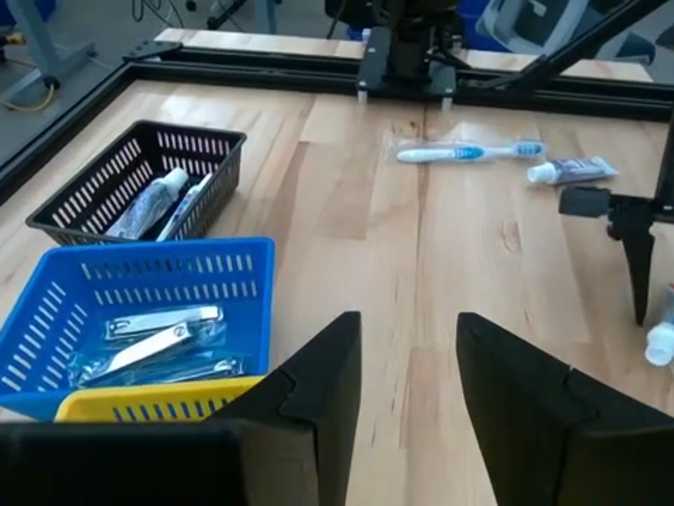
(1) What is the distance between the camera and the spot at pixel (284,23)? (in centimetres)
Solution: 277.7 centimetres or so.
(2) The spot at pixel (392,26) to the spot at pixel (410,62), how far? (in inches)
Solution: 1.9 inches
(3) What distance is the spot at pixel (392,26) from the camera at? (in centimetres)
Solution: 52.7 centimetres or so.
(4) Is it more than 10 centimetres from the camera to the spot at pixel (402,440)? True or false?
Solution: True.
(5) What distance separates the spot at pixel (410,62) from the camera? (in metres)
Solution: The camera is 0.551 metres from the spot at pixel (410,62).
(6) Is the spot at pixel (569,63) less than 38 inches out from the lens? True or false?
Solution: True.
